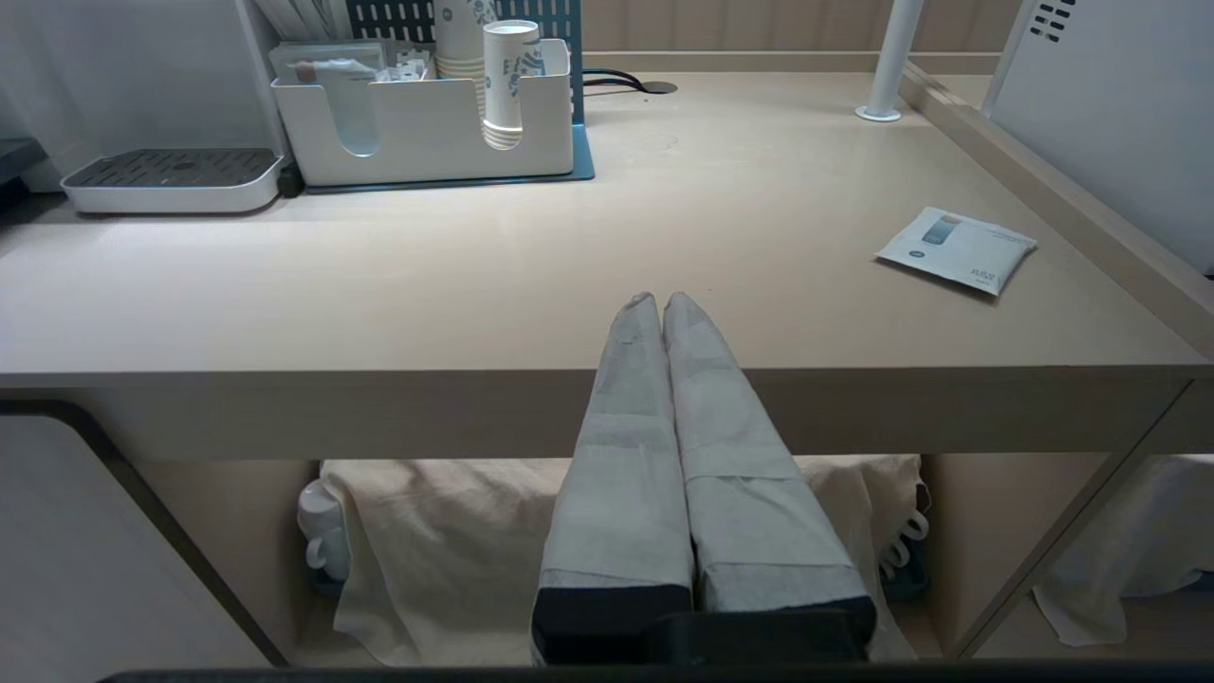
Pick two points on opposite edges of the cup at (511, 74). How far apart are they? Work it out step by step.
True span ≈ 5.3 cm
Edge pixels: (485, 74), (541, 74)
Apparent span = 541 − 485 = 56 px
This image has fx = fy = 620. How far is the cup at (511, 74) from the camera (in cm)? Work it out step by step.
Distance = focal length × true span / apparent span = 620 × 5.3 / 56 = 58.7 cm
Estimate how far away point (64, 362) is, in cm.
43.2
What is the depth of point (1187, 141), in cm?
48.9
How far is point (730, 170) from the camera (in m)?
0.667
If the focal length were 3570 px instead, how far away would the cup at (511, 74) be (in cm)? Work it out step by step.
Distance = focal length × true span / apparent span = 3570 × 5.3 / 56 = 337.9 cm
